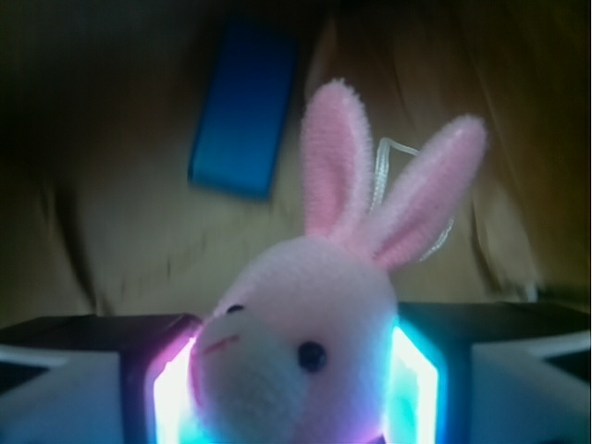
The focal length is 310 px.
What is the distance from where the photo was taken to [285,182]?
140 millimetres
